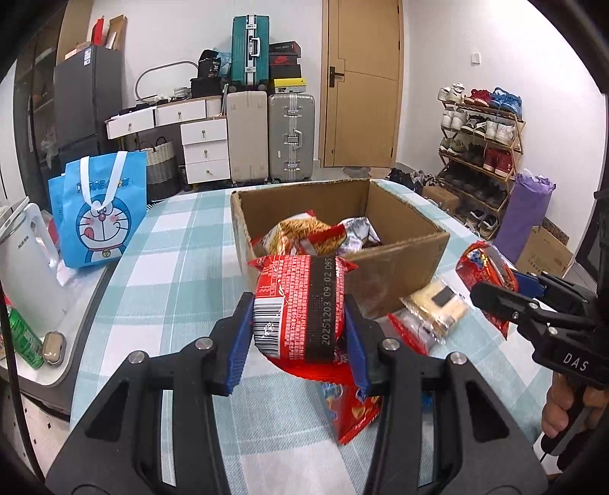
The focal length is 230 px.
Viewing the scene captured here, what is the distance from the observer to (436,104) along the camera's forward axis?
193.7 cm

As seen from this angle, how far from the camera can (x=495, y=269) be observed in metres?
0.124

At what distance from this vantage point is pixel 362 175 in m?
2.423

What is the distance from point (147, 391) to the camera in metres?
0.052

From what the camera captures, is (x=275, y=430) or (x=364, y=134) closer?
(x=275, y=430)

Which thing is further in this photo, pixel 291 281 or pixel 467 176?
pixel 467 176

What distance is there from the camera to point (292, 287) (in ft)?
0.393

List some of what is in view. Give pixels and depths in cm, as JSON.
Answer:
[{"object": "red snack packet", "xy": [301, 308], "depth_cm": 11.2}, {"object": "cardboard box", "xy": [404, 263], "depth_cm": 23.6}]

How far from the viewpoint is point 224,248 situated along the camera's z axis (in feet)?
1.349

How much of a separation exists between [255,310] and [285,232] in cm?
12.7

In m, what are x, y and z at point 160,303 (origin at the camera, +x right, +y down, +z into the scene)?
(-0.200, 0.093, 0.290)

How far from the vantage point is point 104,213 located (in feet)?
1.432

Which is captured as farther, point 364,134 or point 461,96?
point 364,134

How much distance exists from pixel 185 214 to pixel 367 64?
2738 millimetres

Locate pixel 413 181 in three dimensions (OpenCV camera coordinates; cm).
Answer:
(108.7, -55.1, 197.7)

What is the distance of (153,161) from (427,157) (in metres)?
2.774

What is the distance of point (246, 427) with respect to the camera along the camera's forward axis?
167mm

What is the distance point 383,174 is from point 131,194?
2554mm
